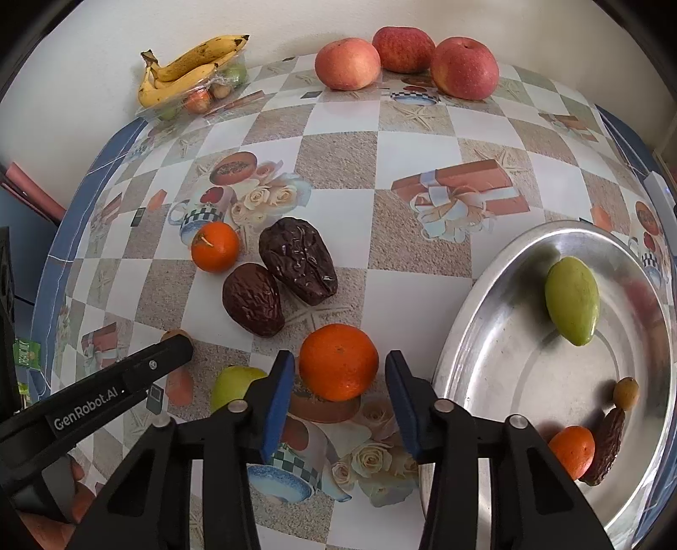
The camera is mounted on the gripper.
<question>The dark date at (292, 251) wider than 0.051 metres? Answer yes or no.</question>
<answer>no</answer>
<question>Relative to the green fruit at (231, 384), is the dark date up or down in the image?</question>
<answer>up</answer>
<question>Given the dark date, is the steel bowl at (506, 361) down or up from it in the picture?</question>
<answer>down</answer>
